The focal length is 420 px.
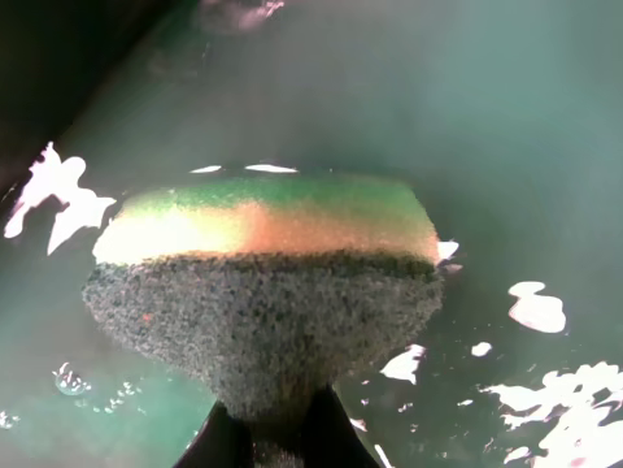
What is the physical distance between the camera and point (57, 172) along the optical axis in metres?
0.078

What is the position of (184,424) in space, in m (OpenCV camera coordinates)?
(-0.031, 0.047, 0.102)

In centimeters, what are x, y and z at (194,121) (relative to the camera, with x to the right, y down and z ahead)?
(-2.2, -2.1, 7.7)

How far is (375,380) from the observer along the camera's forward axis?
0.098 metres

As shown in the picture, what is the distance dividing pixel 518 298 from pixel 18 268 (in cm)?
10.7

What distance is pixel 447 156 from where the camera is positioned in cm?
8.1

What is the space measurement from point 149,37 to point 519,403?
112 millimetres

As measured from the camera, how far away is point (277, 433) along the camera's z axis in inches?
2.77

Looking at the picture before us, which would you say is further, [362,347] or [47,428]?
[47,428]

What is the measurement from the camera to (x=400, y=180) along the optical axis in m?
0.083

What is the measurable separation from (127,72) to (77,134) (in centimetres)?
1.5

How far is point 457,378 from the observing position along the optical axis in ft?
0.327

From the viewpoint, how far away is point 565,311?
94 mm

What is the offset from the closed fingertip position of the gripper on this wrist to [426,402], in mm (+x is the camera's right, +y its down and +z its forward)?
(35, 6, 7)

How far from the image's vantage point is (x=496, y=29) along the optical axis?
0.242ft

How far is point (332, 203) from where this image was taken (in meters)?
0.070

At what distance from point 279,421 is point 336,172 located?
46 mm

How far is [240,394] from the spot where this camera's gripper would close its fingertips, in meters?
0.023

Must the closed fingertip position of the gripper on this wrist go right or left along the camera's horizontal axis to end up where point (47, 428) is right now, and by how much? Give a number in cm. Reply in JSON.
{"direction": "left", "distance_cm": 5.9}

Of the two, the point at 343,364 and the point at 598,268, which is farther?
the point at 598,268

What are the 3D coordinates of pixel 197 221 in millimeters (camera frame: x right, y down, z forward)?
(-18, -2, 66)

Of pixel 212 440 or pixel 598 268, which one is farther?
pixel 598 268

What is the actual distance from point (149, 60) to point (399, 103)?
45mm
